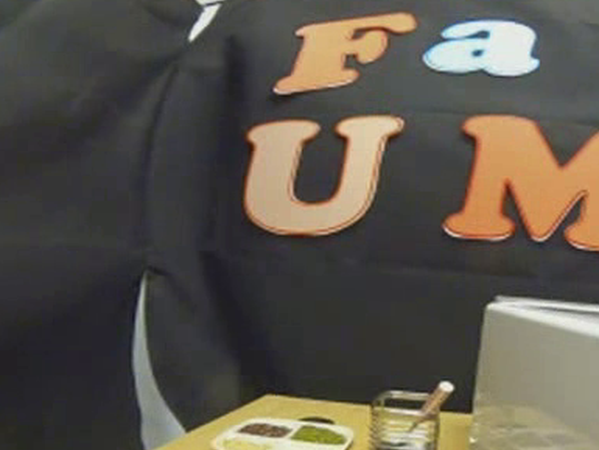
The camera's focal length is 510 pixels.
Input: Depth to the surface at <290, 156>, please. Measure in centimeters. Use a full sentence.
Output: The distance between the camera and the surface at <290, 156> comes out to 103.3 cm.
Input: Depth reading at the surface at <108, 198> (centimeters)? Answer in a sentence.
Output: The z-distance from the camera to the surface at <108, 198> is 101.5 cm.
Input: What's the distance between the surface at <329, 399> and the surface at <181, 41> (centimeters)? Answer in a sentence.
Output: A straight line from the surface at <329, 399> to the surface at <181, 41> would be 106.6 cm long.
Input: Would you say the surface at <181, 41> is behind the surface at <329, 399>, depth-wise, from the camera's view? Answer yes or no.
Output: yes
